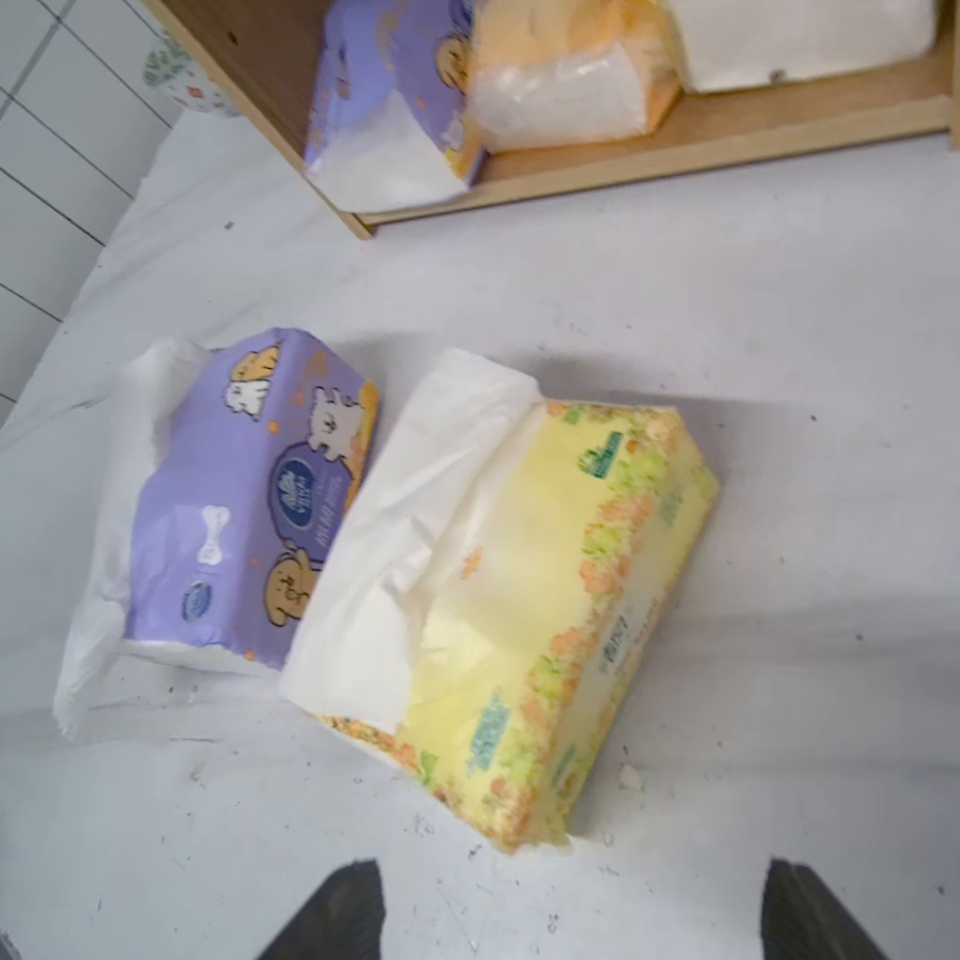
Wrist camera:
Operator: The purple pack seen at (250, 486): still ahead of the fingertips after they advance 9cm in the direction they face?
Robot: Yes.
Operator: Across and up/down, how far is the white tissue sheet seen at (453, 447) from where the TCP is pointing in cm?
Robot: Left by 4.1cm, then up by 2.0cm.
Operator: What's the remaining forward stroke to the white tissue sheet seen at (453, 447) in cm?
Robot: 13.3cm.
Operator: side-to-side offset of the purple pack seen at (250, 486) from fingertips
I need it in cm.
Robot: Left by 13.0cm.
